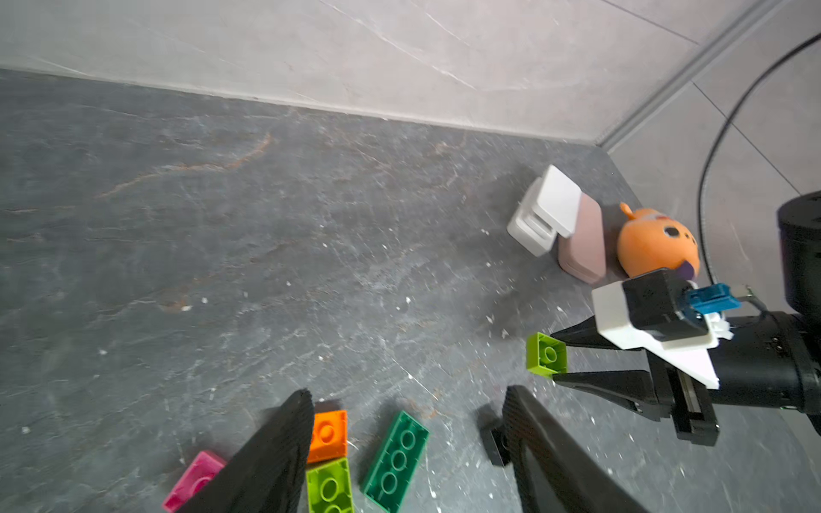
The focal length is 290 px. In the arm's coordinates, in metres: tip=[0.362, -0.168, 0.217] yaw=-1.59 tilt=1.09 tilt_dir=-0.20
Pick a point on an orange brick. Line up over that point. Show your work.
Orange brick: at (326, 434)
Going straight down, the gripper lands at: (334, 433)
Gap right in the picture ~ -0.006 m
Gap up in the picture ~ 0.000 m
Picture right, in the arm's axes = (cos(yaw), sin(yaw)) = (cos(-1.59), sin(-1.59)) = (-0.019, -1.000)
Picture up, in the arm's axes = (-sin(yaw), cos(yaw)) = (1.000, -0.019)
Move = gap right * picture right + gap up * picture up = -0.006 * (-0.019, -1.000) + 0.000 * (1.000, -0.019) = (0.000, 0.006) m
Goal = tip + move = (0.362, -0.168) + (0.000, 0.006) = (0.362, -0.162) m
Distance to move = sqrt(0.000**2 + 0.006**2) = 0.006 m
Lined up to begin with (within 0.02 m)? 0.006 < 0.02, so yes
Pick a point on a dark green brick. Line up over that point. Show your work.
Dark green brick: at (396, 459)
Going straight down, the gripper lands at: (334, 433)
Gap right in the picture ~ 0.055 m
Gap up in the picture ~ -0.017 m
Picture right, in the arm's axes = (cos(yaw), sin(yaw)) = (cos(-1.59), sin(-1.59)) = (-0.019, -1.000)
Picture up, in the arm's axes = (-sin(yaw), cos(yaw)) = (1.000, -0.019)
Move = gap right * picture right + gap up * picture up = 0.055 * (-0.019, -1.000) + (-0.017) * (1.000, -0.019) = (-0.018, -0.055) m
Goal = tip + move = (0.362, -0.168) + (-0.018, -0.055) = (0.344, -0.223) m
Distance to move = sqrt((-0.018)**2 + (-0.055)**2) = 0.058 m
Lined up to begin with (within 0.02 m)? 0.058 >= 0.02, so no
